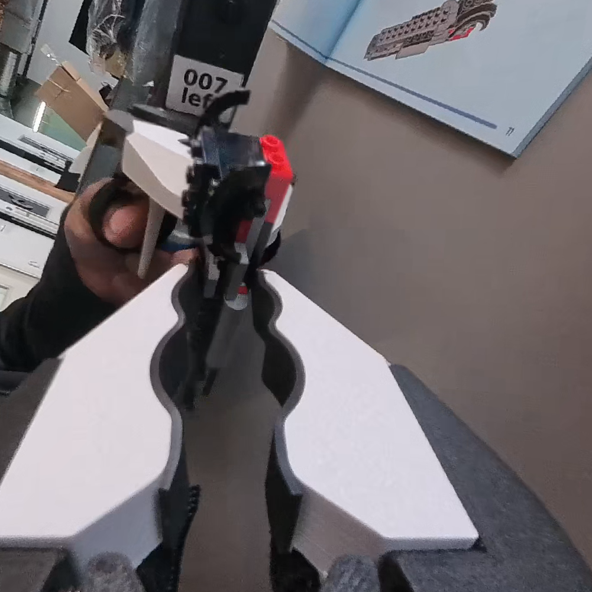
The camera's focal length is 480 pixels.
Depth estimate for the Lego assembly seen at (x=243, y=199), please. [centimeters]
=> 12.1 cm
What's the range from the camera to the brown table seen at (x=526, y=358), in centimeters?
=> 12.8 cm
Pixel (x=296, y=208) or pixel (x=152, y=378), farther from camera?
=> Pixel (x=296, y=208)
Work out how far pixel (x=499, y=313) is from the camera's viewpoint. [centimeters]
=> 13.9 cm
Which of the two, pixel (x=215, y=151) or pixel (x=214, y=431), is further from the camera?
=> Pixel (x=214, y=431)
Distance, pixel (x=296, y=208) to the brown table seen at (x=526, y=358), in centimeters?
=> 17.2 cm
Find the depth of pixel (x=584, y=177). [centimeters]
=> 13.5 cm
what is distance of pixel (x=124, y=424) to the camera
[centimeters]
=> 7.6 cm
